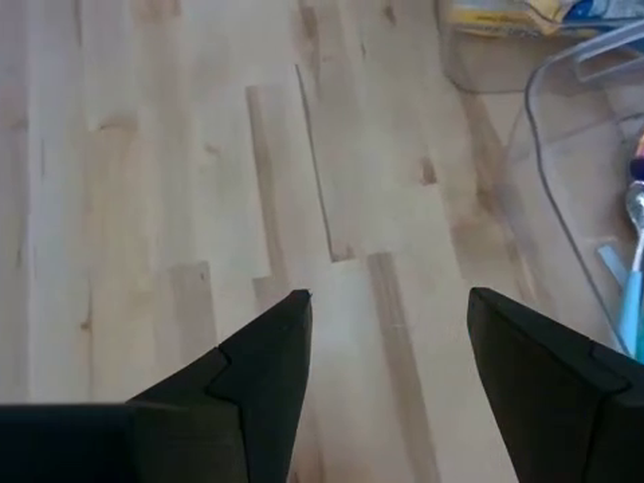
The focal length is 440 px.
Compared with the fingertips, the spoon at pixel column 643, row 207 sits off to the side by nineteen centimetres to the right.
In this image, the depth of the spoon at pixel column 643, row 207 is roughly thirty centimetres.
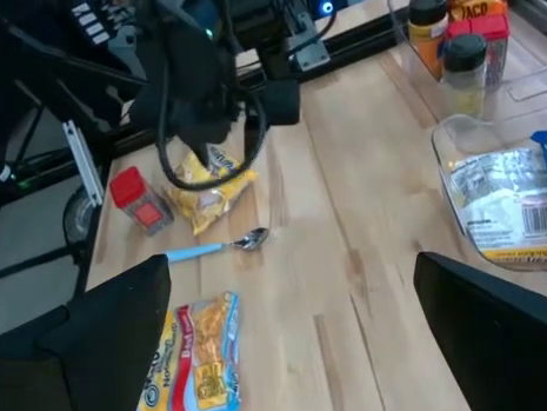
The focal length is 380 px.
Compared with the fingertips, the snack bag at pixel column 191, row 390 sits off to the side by eight centimetres to the left.
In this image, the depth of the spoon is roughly forty-nine centimetres.
